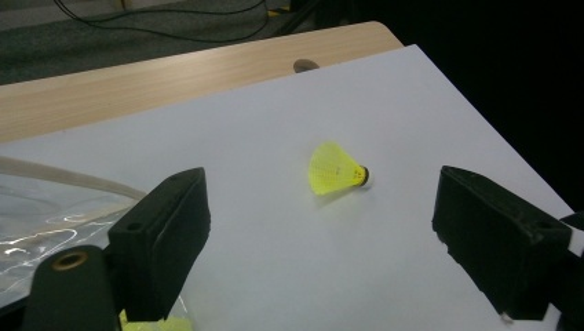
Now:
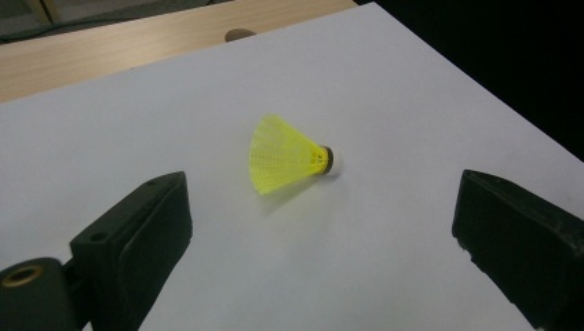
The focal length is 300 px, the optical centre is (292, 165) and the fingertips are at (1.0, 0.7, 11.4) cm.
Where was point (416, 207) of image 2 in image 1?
[423, 218]
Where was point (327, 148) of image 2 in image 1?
[365, 168]
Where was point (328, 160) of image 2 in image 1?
[365, 177]
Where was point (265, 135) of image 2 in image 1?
[322, 153]
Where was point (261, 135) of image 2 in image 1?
[319, 153]
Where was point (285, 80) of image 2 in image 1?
[338, 110]
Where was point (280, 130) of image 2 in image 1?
[333, 150]
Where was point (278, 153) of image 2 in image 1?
[330, 167]
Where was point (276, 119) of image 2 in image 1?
[331, 143]
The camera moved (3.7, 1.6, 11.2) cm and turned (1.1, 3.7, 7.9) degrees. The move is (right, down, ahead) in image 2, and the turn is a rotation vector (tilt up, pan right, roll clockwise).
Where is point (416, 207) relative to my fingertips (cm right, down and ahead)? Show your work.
Same point in image 1: (423, 218)
Lens distortion: small
Corrected for the turn = (423, 218) rotated by (-1.1, -3.7, -7.9) degrees = (407, 206)
Parallax in x = 407 - 416 = -9 px, too small to triangulate
Depth ≈ 28.9 cm
Right of the camera = (x - centre x) * depth / focal length = (416 - 292) * 28.9 / 300 = 11.9 cm
Down from the camera = (y - centre y) * depth / focal length = (207 - 165) * 28.9 / 300 = 4.0 cm
From the fingertips = (right, down, depth) - fingertips = (11.9, 4.0, 28.9) - (1.0, 0.7, 11.4) = (10.9, 3.3, 17.5) cm
Is that point where the fingertips would close? no
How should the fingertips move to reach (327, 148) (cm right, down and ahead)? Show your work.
Same point in image 1: (365, 168)
Lens distortion: small, but the shift is too small to rely on once the turn is undone
Depth ≈ 26.5 cm
Right of the camera = (x - centre x) * depth / focal length = (327 - 292) * 26.5 / 300 = 3.1 cm
Down from the camera = (y - centre y) * depth / focal length = (148 - 165) * 26.5 / 300 = -1.5 cm
From the fingertips = (right, down, depth) - fingertips = (3.1, -1.5, 26.5) - (1.0, 0.7, 11.4) = (2.1, -2.2, 15.1) cm
Is that point where the fingertips would close? no
